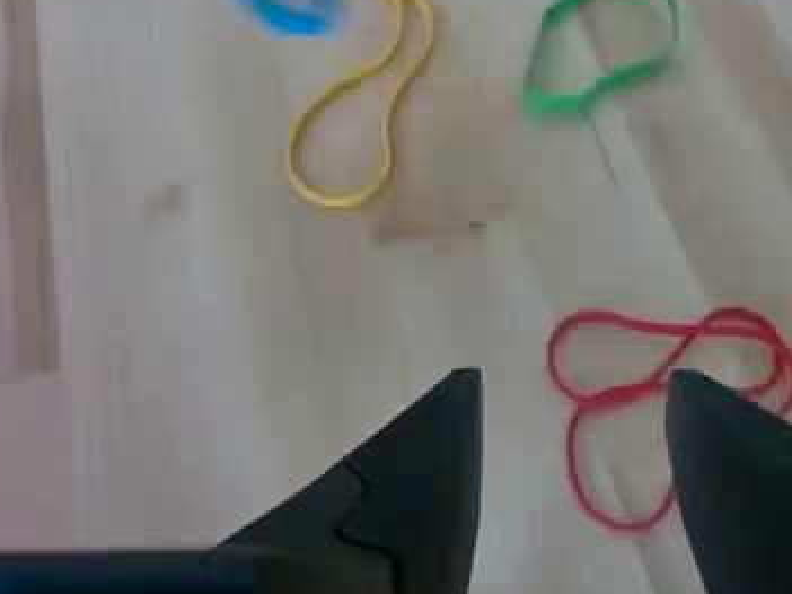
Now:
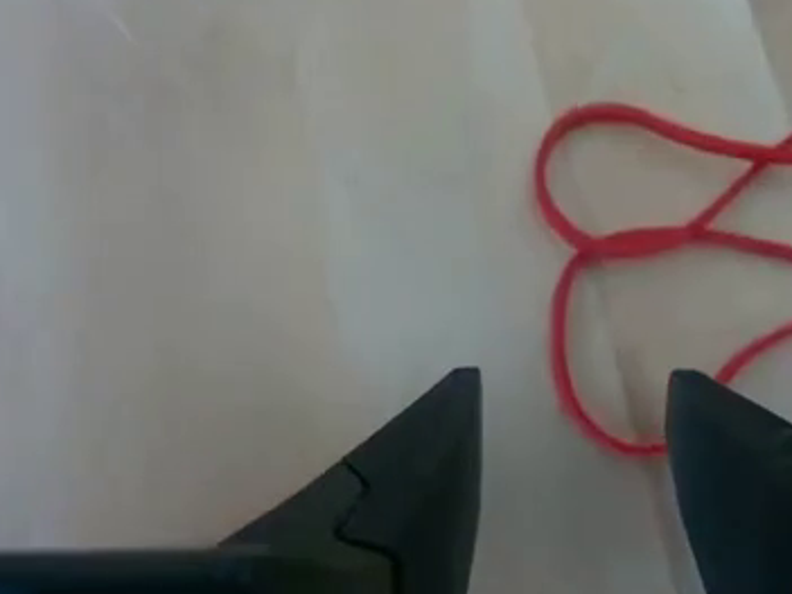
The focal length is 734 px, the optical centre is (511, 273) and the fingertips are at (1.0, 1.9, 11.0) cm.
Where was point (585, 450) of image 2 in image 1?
[589, 530]
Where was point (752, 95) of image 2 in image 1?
[682, 293]
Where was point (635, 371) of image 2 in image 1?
[621, 479]
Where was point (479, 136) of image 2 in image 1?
[510, 341]
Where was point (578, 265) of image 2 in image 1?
[580, 415]
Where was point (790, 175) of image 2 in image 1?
[712, 342]
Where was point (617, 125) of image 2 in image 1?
[596, 323]
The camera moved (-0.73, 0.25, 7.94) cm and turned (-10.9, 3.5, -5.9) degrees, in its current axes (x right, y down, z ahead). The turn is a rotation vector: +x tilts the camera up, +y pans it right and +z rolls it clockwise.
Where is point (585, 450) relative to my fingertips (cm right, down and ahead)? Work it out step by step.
Match in image 1: (589, 530)
Lens distortion: small
Corrected for the turn = (589, 530) rotated by (10.9, -3.5, 5.9) degrees = (523, 385)
Shift in y = 385 - 450 = -65 px
Pixels from centre = 385 - 273 = 112 px
Depth = (focal length * move down - pixels from centre * move ahead) / shift = (734 * 0.25 - 112 * 7.94) / (-65) = (183.5 - 889.28) / (-65) = -705.78 / (-65) = 10.9 cm
Right of the camera = (x - centre x) * depth / focal length = (585 - 511) * 10.9 / 734 = 1.1 cm
Down from the camera = (y - centre y) * depth / focal length = (450 - 273) * 10.9 / 734 = 2.6 cm
Offset = (right, down, depth) - fingertips = (1.1, 2.6, 10.9) - (1.0, 1.9, 11.0) = (0.1, 0.7, -0.1) cm
If I closed now, would that point be between the fingertips? yes
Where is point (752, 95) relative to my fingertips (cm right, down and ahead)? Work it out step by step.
Match in image 1: (682, 293)
Lens distortion: small
Corrected for the turn = (682, 293) rotated by (10.9, -3.5, 5.9) degrees = (641, 168)
Shift in x = 641 - 752 = -111 px
Pixels from centre = 641 - 511 = 130 px
Depth = (focal length * move right - pixels from centre * move ahead) / shift = (734 * (-0.73) - 130 * 7.94) / (-111) = (-535.82 - 1032.2) / (-111) = -1568.02 / (-111) = 14.1 cm
Right of the camera = (x - centre x) * depth / focal length = (752 - 511) * 14.1 / 734 = 4.6 cm
Down from the camera = (y - centre y) * depth / focal length = (95 - 273) * 14.1 / 734 = -3.4 cm
Offset = (right, down, depth) - fingertips = (4.6, -3.4, 14.1) - (1.0, 1.9, 11.0) = (3.6, -5.3, 3.1) cm
If I closed now, would that point be between the fingertips? no
